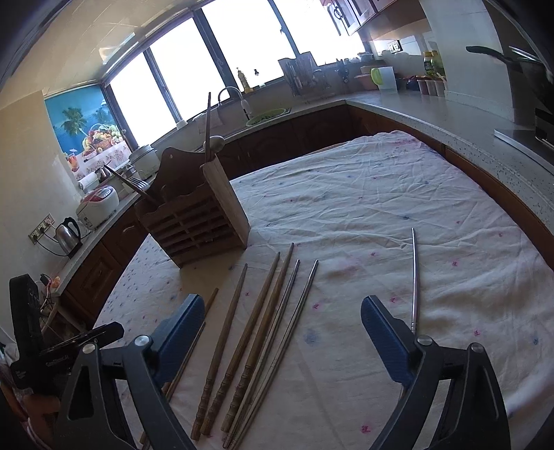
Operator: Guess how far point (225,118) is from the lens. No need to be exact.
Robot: 1588 millimetres
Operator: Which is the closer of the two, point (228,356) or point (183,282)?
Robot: Point (228,356)
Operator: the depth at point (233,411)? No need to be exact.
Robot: 137 millimetres
